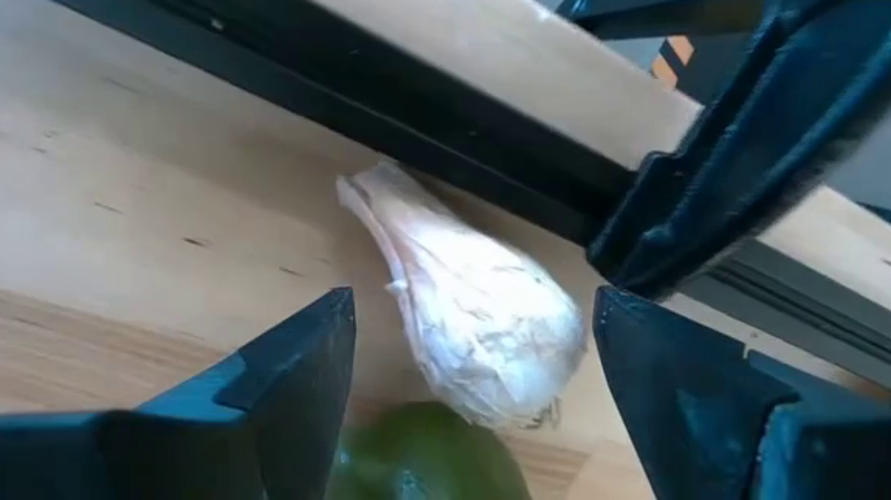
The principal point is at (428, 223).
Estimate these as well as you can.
Operator: Output the position of the white garlic bulb minus the position of the fingertips, along camera axes x right, y down, z forward, in cm.
Robot: (-0.4, 0.0, -0.9)
